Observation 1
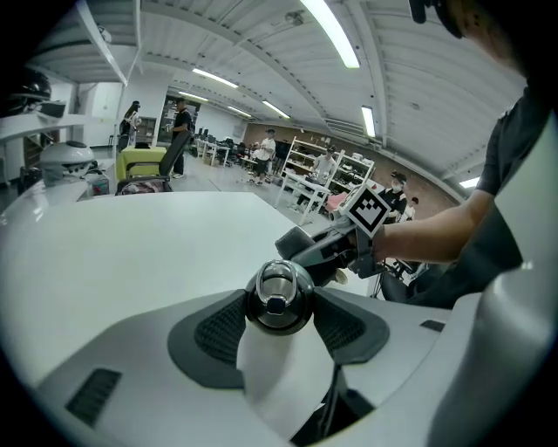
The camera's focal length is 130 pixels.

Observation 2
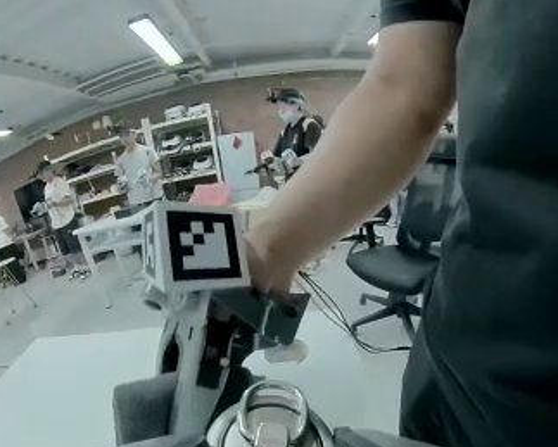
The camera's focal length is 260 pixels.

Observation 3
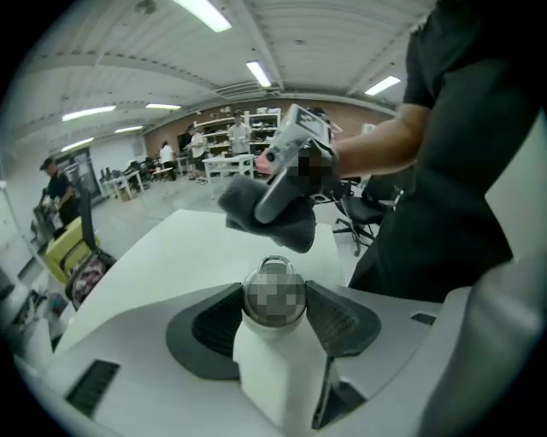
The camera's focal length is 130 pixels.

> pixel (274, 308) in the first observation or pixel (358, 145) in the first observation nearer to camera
pixel (274, 308) in the first observation
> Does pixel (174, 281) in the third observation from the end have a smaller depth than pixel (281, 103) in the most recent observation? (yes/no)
yes
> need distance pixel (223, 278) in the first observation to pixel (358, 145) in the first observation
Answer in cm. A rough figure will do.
496
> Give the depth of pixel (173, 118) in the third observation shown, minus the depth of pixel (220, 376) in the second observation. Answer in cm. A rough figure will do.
323
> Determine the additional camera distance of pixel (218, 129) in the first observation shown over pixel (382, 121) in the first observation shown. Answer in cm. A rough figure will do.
280
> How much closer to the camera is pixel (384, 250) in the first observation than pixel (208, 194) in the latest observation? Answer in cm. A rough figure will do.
252
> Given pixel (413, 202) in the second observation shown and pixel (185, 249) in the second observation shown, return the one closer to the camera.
pixel (185, 249) in the second observation shown
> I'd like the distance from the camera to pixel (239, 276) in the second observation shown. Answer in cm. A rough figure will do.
18
